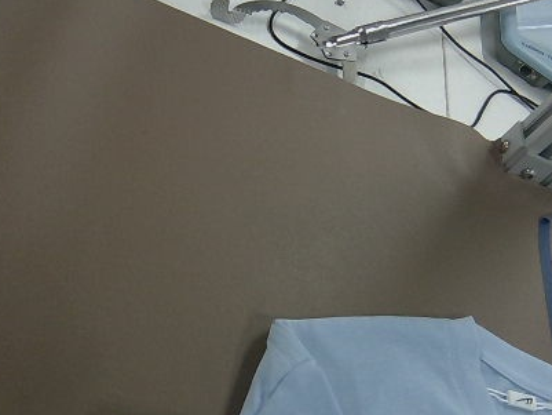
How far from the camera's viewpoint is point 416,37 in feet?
2.416

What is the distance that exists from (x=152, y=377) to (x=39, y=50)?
0.655 feet

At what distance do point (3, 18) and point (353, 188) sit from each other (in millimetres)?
228

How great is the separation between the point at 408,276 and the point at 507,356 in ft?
0.238

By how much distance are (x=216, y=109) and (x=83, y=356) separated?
17.8 centimetres

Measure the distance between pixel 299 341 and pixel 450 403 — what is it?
0.293 ft

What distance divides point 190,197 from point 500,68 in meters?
0.552

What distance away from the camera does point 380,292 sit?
1.190 feet

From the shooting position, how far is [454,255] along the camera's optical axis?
40.5 centimetres

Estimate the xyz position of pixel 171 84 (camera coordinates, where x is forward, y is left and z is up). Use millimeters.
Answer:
(388, 63, 74)

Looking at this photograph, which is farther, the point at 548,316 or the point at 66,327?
the point at 548,316

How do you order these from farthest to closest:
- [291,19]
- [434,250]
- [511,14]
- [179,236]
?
[511,14]
[291,19]
[434,250]
[179,236]

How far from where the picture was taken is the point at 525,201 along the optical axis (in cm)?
46.2

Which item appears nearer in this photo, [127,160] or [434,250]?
[127,160]

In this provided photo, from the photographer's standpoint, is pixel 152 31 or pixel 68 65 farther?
pixel 152 31

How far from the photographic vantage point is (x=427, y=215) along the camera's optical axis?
414 mm

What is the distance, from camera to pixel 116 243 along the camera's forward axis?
31.1cm

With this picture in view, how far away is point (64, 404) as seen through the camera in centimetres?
25.8

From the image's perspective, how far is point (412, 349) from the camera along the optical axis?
0.349 meters

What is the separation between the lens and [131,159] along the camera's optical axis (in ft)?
1.129

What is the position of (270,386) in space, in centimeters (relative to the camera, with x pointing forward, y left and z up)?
(30.0, 0.3, -8.5)

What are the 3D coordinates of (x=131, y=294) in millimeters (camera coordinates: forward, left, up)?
(299, 68, -41)

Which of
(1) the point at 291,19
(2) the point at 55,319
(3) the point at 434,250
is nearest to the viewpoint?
(2) the point at 55,319
